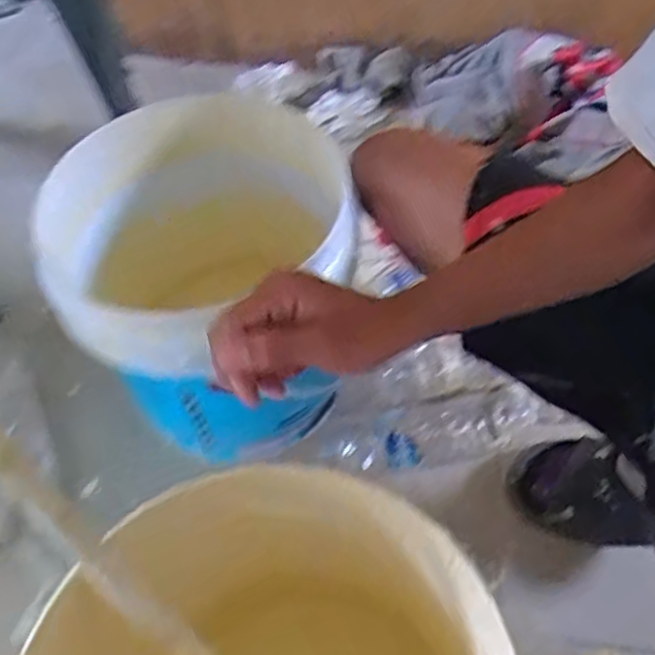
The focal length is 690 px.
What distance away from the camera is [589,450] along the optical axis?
0.73 metres

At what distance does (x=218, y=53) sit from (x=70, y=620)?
0.99 m

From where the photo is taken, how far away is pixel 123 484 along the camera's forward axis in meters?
0.78

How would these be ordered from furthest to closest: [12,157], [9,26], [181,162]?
[9,26]
[12,157]
[181,162]

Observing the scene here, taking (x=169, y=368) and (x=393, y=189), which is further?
(x=393, y=189)

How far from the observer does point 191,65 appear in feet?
3.74

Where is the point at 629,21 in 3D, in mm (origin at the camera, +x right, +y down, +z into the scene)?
(439, -445, 1001)

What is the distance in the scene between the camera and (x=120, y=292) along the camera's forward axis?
82.6 centimetres

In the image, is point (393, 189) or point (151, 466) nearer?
point (393, 189)

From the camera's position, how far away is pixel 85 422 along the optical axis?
2.737 ft

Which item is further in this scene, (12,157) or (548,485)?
(12,157)

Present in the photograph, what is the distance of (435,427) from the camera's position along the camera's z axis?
0.77 meters

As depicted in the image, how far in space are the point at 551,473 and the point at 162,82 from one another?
32.63 inches

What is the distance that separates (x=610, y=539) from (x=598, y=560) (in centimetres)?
2.4

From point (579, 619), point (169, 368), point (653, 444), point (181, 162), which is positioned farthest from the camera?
point (181, 162)

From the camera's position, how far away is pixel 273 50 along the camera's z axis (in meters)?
1.25

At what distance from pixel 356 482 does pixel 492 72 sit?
0.82m

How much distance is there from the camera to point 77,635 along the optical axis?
427 millimetres

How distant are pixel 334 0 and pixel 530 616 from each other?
1.06 metres

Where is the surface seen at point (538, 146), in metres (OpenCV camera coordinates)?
(0.303, -0.260, 0.987)

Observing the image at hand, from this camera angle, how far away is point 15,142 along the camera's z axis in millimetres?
1193

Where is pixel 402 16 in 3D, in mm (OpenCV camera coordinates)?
(122, -504, 1114)

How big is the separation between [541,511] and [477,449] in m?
0.09
